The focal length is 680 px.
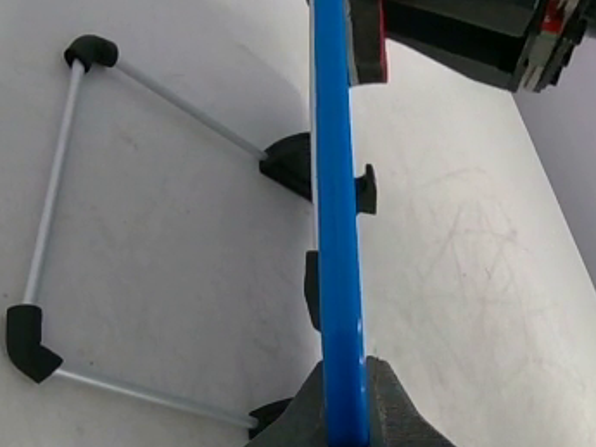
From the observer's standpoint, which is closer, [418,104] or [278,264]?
[278,264]

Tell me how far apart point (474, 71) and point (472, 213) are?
10.67 inches

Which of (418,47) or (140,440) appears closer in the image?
(140,440)

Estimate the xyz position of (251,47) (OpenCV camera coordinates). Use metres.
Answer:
(-0.027, -0.104, 0.420)

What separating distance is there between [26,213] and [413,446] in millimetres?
198

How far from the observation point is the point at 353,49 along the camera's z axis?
289 mm

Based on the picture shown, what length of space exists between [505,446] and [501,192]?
290mm

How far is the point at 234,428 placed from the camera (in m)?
0.272

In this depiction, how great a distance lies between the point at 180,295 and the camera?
0.936 ft

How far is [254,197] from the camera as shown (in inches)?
13.95

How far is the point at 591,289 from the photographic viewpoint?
2.471ft

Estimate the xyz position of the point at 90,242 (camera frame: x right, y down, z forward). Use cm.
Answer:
(-7.8, 0.8, 26.5)

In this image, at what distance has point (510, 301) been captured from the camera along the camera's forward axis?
0.551m

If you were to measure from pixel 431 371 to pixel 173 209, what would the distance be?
0.195 m

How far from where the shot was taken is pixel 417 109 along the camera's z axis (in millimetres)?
581

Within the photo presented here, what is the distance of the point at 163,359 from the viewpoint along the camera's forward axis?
26.4 centimetres

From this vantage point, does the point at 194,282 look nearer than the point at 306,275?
Yes

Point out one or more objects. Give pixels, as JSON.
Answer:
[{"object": "small wire stand", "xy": [50, 207]}]
